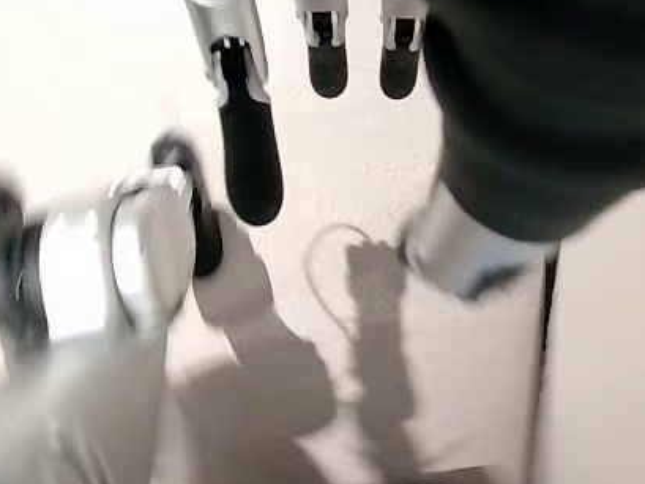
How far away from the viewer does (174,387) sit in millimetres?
709

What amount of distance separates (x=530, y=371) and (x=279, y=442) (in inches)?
15.75

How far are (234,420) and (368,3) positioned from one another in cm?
61.9

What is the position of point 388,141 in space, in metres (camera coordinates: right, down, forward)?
(0.095, -0.147, 0.684)

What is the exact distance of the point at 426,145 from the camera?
68.9 centimetres

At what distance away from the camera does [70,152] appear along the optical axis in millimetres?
618

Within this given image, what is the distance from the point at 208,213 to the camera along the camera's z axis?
25.46 inches

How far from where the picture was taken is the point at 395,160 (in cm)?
68.9

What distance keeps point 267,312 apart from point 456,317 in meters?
0.29

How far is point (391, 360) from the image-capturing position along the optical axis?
73.0cm

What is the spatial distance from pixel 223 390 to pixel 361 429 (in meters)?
0.22

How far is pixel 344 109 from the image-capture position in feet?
2.20

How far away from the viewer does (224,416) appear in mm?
719

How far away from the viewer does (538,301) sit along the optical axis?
2.409ft

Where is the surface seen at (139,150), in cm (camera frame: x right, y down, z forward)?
(-23.1, -11.8, 62.6)

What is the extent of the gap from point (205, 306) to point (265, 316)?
0.277 ft

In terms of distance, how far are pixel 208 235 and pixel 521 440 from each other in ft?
1.89

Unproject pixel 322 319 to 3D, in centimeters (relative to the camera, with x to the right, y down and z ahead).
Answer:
(0.0, 11.2, 71.4)
